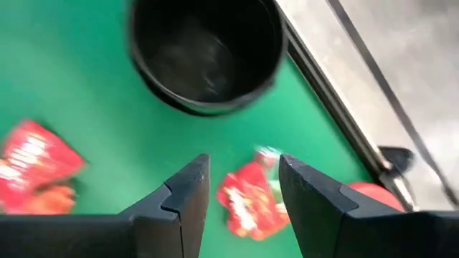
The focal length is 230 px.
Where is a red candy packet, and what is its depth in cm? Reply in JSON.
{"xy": [41, 162], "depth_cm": 24.9}
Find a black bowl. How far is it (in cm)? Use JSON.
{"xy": [208, 43], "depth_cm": 31.7}
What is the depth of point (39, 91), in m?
0.266
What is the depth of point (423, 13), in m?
1.668
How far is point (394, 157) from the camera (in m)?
0.388
